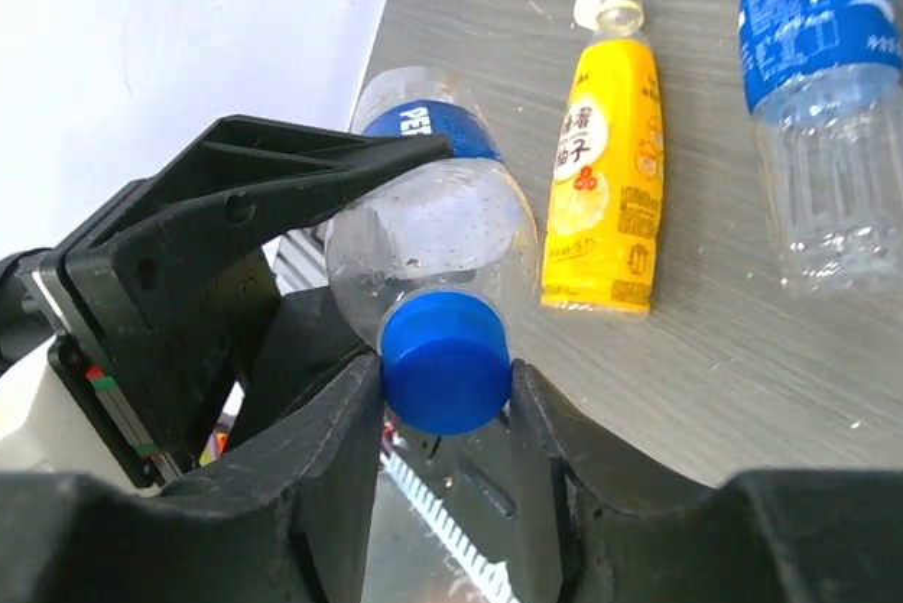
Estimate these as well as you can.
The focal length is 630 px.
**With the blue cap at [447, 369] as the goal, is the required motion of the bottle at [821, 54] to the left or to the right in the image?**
left

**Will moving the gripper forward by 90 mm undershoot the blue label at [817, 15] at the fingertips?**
yes

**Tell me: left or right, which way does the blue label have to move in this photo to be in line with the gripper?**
left

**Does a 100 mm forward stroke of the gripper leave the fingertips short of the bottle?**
yes

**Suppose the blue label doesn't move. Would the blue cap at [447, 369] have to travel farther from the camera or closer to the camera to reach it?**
farther

